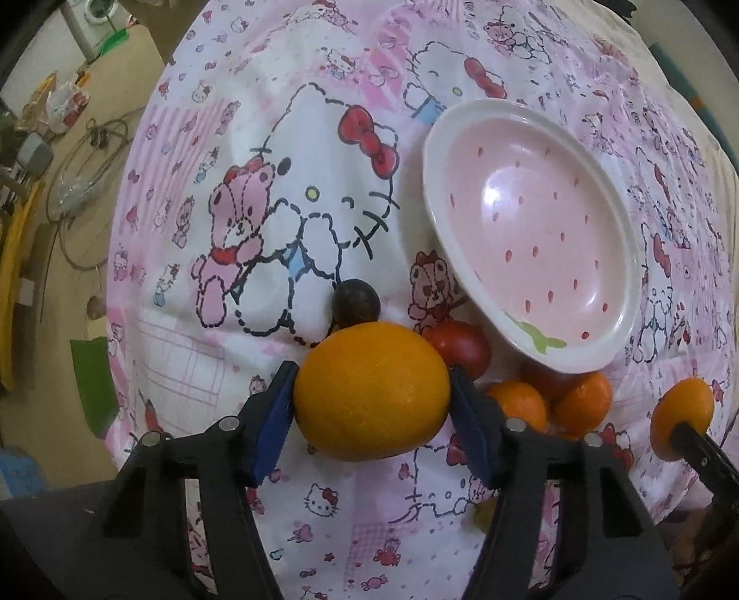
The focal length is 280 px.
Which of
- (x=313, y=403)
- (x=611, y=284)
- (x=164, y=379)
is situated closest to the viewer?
(x=313, y=403)

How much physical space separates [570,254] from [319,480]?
21.8 centimetres

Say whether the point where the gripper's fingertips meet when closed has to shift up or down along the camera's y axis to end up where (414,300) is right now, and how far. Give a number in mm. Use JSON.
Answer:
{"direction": "up", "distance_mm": 33}

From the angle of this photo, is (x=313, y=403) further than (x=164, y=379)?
No

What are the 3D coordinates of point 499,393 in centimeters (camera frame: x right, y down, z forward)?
(6.6, 5.0, 12.9)

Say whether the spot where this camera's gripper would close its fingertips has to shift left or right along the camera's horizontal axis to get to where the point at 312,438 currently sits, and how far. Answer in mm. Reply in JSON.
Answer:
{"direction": "left", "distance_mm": 21}

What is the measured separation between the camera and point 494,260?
6.20 inches

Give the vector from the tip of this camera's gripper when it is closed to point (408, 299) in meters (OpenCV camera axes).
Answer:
(0.019, -0.033, 0.010)

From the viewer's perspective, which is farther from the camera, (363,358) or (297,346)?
(297,346)

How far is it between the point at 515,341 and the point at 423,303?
5.0 centimetres

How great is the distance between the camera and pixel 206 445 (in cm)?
6.2

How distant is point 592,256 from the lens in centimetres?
17.6

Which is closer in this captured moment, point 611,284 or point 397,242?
point 397,242

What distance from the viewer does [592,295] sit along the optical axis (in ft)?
0.547

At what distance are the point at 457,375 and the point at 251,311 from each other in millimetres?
89

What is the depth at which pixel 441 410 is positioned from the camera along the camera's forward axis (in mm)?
93

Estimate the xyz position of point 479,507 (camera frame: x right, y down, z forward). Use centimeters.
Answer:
(6.3, 12.3, 12.3)

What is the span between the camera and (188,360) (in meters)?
0.109

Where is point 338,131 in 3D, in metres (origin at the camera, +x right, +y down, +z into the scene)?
(-0.016, -0.084, 0.128)

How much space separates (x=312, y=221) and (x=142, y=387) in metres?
0.135

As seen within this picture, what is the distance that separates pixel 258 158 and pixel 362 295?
0.086 meters

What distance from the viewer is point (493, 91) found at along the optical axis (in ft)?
0.601

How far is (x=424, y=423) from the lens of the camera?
0.288ft

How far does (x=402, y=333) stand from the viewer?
0.331 feet

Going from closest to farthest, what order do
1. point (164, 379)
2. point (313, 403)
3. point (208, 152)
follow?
point (313, 403)
point (164, 379)
point (208, 152)

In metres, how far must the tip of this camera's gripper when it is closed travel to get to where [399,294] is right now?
0.039

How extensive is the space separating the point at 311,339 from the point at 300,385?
0.107 feet
